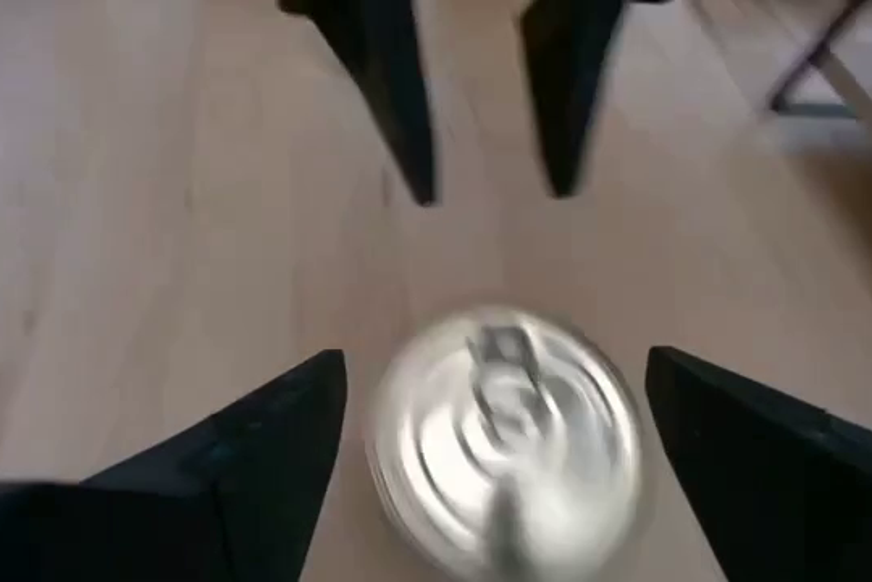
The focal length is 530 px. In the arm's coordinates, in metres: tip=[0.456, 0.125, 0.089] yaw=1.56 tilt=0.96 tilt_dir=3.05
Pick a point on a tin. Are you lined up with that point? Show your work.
Tin: at (472, 451)
Going straight down, the gripper lands at: (441, 485)
Gap right in the image ~ 0.012 m
Gap up in the image ~ 0.012 m
Image right, in the arm's axes = (cos(yaw), sin(yaw)) = (cos(1.56), sin(1.56)) = (0.011, 1.000)
Image up, in the arm's axes = (-sin(yaw), cos(yaw)) = (-1.000, 0.011)
Move = gap right * image right + gap up * image up = 0.012 * (0.011, 1.000) + 0.012 * (-1.000, 0.011) = (-0.012, 0.012) m
Target = tip + move = (0.456, 0.125) + (-0.012, 0.012) = (0.444, 0.137) m
Distance to move = sqrt((-0.012)**2 + 0.012**2) = 0.017 m
Lined up (within 0.02 m)? 0.017 < 0.02, so yes
